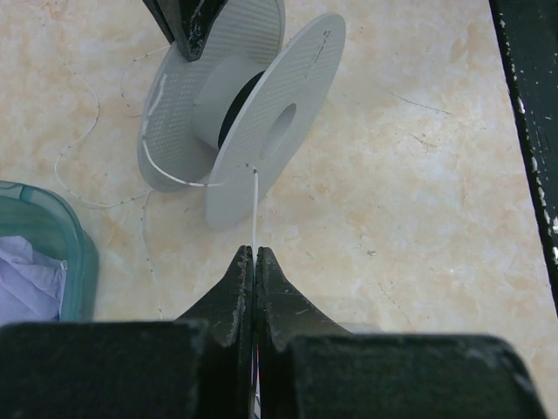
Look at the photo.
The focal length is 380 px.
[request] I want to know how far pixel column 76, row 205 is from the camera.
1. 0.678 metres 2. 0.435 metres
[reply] 2.
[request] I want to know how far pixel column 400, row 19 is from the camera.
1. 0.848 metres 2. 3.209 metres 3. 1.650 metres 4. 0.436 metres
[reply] 4.
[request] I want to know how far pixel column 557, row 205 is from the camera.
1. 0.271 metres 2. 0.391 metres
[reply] 2.
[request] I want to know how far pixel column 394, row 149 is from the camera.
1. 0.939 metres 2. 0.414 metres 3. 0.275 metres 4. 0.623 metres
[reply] 2.
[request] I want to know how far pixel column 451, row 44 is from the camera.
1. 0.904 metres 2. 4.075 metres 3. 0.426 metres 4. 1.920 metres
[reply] 3.
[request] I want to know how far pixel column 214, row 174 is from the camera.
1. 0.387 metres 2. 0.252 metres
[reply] 2.
